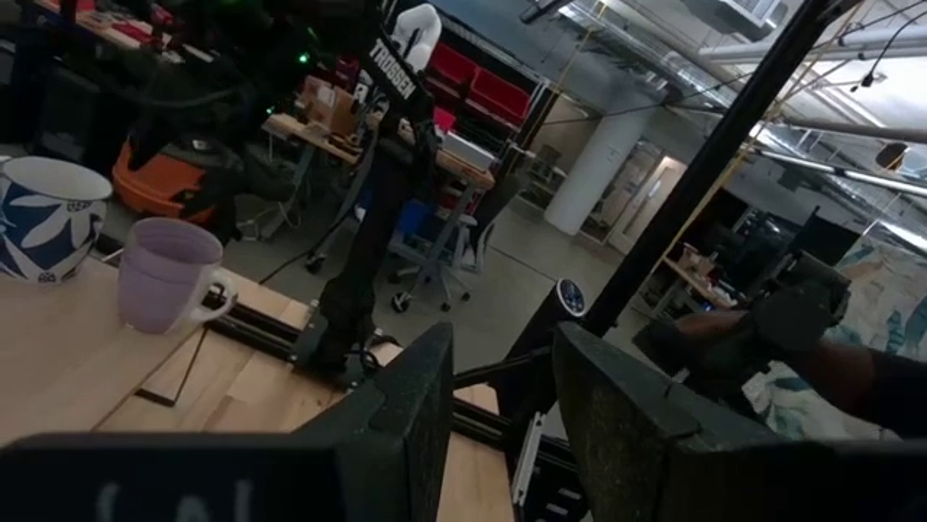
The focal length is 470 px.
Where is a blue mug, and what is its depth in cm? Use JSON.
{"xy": [55, 195], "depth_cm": 43.5}
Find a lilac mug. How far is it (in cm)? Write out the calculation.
Pixel: (171, 254)
Endpoints: (177, 221), (177, 324)
Apparent size = 324 - 221 = 103 px
Real size: about 11.2 cm
Distance = focal length * real size / apparent size = 470 * 11.2 / 103 = 51.1 cm
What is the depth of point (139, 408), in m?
0.574
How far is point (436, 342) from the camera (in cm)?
9.3
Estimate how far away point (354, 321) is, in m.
0.754
